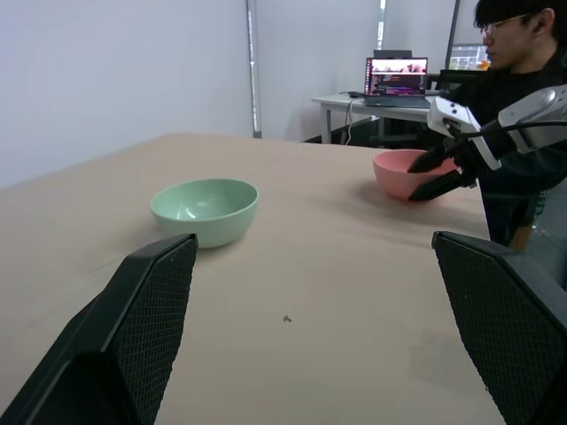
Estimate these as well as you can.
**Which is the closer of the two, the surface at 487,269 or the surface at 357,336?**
the surface at 487,269

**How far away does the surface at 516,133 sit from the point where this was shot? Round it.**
16 in

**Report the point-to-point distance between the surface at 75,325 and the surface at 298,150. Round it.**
29 in

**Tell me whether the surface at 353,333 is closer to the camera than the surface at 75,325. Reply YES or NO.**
NO

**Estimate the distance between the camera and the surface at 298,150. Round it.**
31 in

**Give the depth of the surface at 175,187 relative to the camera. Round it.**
18 in

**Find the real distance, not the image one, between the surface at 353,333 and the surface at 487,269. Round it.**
9 in

